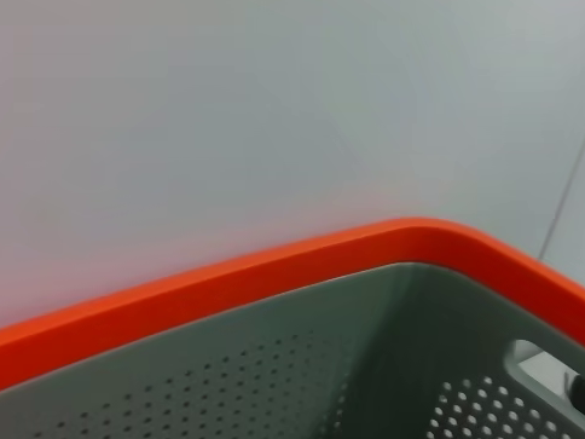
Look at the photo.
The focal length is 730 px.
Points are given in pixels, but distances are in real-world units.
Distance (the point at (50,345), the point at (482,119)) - 0.250 m
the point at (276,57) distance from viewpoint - 0.298 m
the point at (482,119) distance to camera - 0.401 m
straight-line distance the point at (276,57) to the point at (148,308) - 0.116 m
